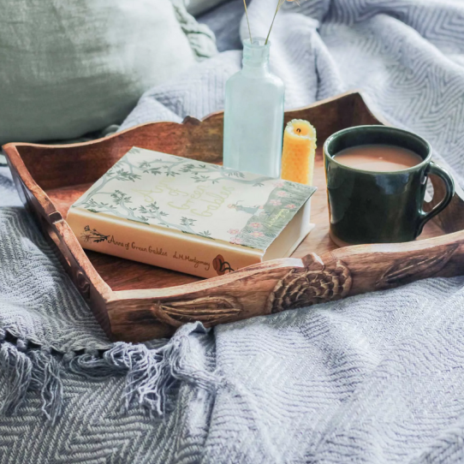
Depth check: which is nearer the camera, the tassel at (x=47, y=382) or the clear glass bottle?
=> the tassel
Would you mind estimating how wide the beeswax candle at (x=299, y=151) is?
=> about 3.0 cm
I need the width of the clear glass bottle.
=> about 5.4 cm
What gripper opening do I need for the tassel at (x=47, y=382)?
=> about 2.2 cm
width check, the green ceramic mug vs 7.5 cm: is it wider
Return a boolean.
=> true
